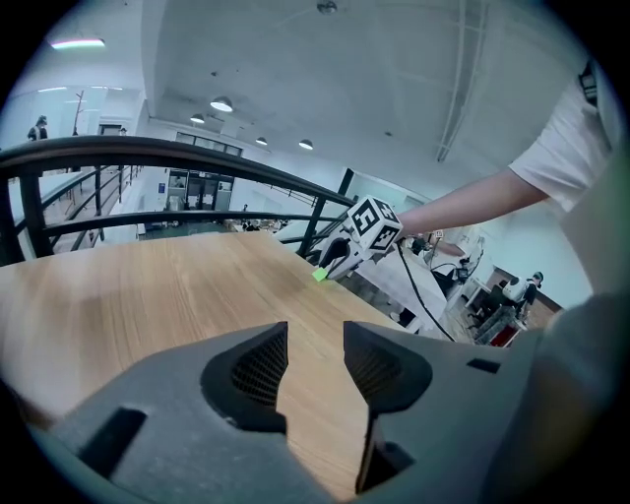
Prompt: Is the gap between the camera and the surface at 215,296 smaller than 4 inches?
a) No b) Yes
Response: a) No

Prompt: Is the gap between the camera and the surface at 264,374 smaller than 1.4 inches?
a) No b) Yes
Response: a) No

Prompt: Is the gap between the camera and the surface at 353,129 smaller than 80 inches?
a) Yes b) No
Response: b) No

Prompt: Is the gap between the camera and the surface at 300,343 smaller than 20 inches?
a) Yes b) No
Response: a) Yes

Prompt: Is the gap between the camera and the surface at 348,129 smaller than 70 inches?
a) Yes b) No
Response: b) No

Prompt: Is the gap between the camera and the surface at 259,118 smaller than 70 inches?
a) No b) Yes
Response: a) No

